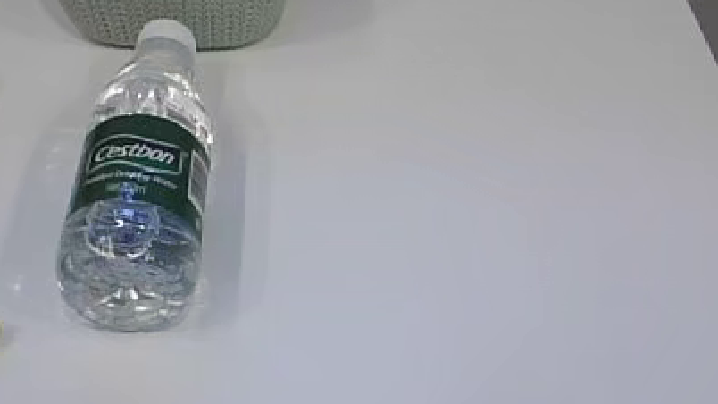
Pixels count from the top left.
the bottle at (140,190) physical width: 6 cm.
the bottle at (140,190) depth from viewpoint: 37 cm.
